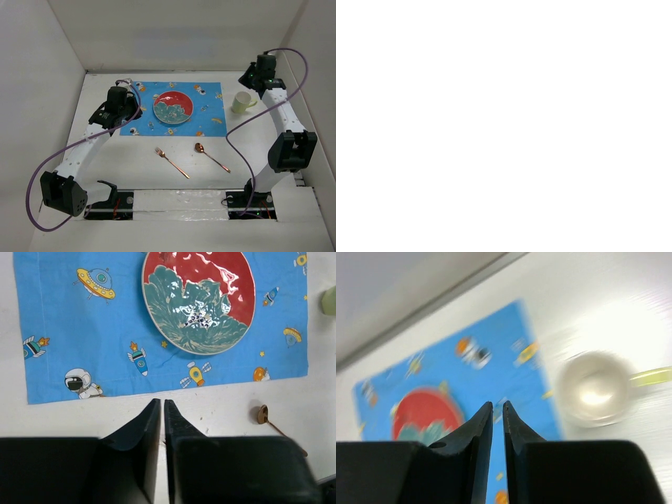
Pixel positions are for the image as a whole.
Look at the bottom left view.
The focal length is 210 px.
How far must you still advance to be level with the plate at 198,301? Answer in a sentence.
Along the gripper's pointing direction, the plate at 198,301 lies ahead of the fingertips by 25 cm.
Relative to my fingertips, how far to the side is the plate at 198,301? Answer in a sentence.
The left-right offset of the plate at 198,301 with respect to the end effector is 6 cm to the right.
